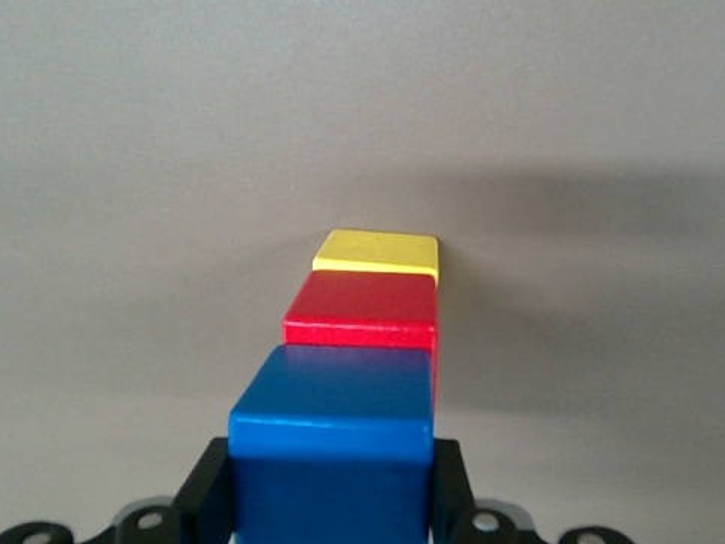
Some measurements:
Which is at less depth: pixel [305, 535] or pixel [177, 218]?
pixel [305, 535]
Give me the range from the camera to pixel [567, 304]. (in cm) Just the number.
27.1
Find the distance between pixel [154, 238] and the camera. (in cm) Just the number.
28.2
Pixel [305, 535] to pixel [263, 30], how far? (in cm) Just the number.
19.8
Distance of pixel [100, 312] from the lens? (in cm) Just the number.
29.8
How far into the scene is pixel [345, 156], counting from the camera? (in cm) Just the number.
25.9
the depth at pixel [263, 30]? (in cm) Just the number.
24.6
